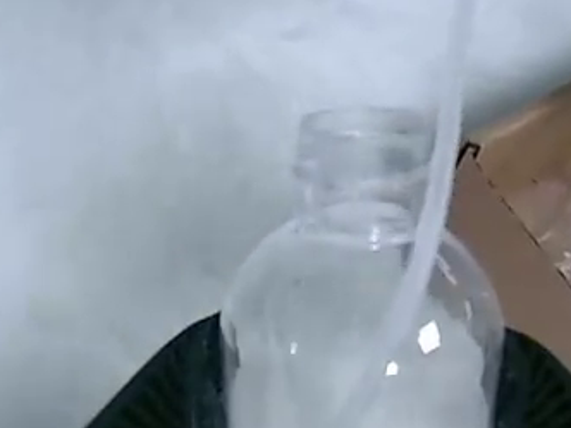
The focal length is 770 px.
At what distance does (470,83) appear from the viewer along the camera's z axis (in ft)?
0.963

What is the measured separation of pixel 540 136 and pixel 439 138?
0.053 metres

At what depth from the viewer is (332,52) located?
0.294m

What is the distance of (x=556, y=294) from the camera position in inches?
7.55

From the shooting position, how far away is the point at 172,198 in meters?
0.252

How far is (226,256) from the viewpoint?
243 millimetres

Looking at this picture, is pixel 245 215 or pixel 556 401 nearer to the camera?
pixel 556 401

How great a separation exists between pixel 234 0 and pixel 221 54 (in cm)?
2.7

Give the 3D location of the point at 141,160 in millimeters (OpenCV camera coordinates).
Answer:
(-46, -17, 258)

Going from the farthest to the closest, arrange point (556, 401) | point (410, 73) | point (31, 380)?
point (410, 73)
point (31, 380)
point (556, 401)

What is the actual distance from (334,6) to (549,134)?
0.118 metres

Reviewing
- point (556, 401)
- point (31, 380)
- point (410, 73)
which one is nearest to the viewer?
point (556, 401)

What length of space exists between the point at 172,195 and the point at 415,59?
0.109 meters

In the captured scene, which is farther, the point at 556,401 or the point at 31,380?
the point at 31,380

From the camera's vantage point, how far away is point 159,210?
9.81 inches

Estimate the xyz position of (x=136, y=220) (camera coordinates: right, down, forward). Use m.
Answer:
(-0.045, 0.002, 0.246)

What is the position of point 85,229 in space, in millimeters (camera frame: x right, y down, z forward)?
(-60, 5, 243)

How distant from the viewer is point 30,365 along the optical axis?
0.716 ft

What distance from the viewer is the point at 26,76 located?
0.271 meters

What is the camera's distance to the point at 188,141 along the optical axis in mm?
264

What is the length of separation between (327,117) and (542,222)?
83mm

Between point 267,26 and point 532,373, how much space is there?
0.207 meters
